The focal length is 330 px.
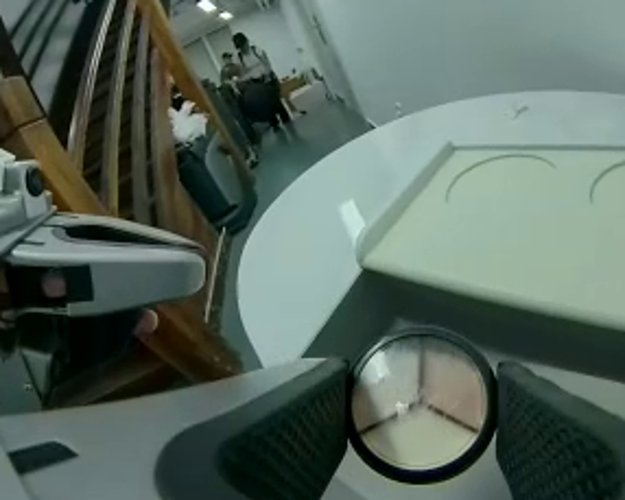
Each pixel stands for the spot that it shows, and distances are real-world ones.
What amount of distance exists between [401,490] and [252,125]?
13.053ft

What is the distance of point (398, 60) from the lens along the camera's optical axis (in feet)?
4.052

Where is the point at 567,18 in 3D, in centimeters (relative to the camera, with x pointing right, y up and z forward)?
(38.2, 37.3, 34.4)

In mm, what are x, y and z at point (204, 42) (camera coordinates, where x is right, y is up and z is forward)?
(-1438, 2416, 3683)

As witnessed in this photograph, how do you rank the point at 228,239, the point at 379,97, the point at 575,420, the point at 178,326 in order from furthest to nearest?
the point at 228,239 → the point at 379,97 → the point at 178,326 → the point at 575,420

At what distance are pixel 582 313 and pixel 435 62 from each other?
105.7 centimetres

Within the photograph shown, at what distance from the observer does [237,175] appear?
2588 millimetres

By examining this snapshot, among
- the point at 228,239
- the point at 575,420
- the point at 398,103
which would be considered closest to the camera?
the point at 575,420

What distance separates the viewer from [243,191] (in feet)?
8.519

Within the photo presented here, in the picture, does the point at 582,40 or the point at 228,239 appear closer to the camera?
the point at 582,40

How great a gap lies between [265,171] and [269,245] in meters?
2.825

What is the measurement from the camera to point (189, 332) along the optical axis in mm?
1260

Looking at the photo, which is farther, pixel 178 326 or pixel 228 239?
pixel 228 239

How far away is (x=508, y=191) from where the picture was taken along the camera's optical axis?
187 millimetres

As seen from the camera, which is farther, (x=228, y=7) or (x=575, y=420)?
(x=228, y=7)

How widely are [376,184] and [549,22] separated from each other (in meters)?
0.427

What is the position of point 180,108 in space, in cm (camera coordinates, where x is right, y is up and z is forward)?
(-99.5, 98.2, 233.1)

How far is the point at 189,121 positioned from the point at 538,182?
242.5 cm

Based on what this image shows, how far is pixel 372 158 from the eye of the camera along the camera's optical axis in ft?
1.675

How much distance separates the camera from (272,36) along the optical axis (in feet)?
12.159

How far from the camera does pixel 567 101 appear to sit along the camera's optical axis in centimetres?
35.5

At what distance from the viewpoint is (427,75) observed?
40.93 inches

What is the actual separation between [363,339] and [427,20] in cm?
100.5
